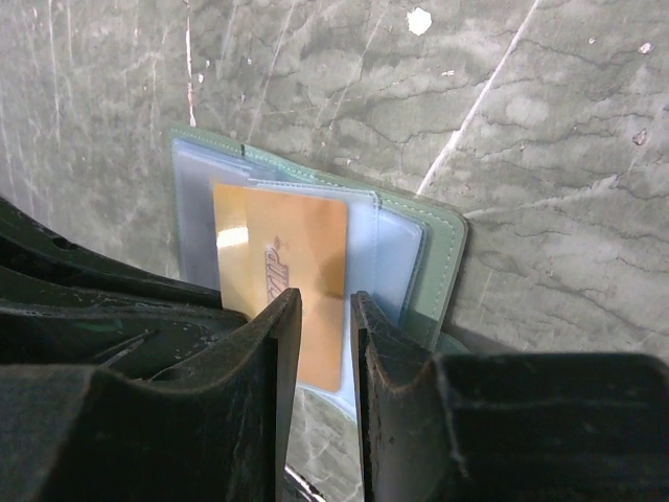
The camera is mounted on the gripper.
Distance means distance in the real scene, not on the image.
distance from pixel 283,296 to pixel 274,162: 0.057 meters
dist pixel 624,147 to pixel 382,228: 0.070 meters
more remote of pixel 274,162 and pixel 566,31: pixel 274,162
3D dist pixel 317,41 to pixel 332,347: 0.114 meters
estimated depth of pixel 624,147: 0.092 meters
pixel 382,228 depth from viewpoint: 0.138 meters
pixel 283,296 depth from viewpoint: 0.143 meters
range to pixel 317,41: 0.138 meters
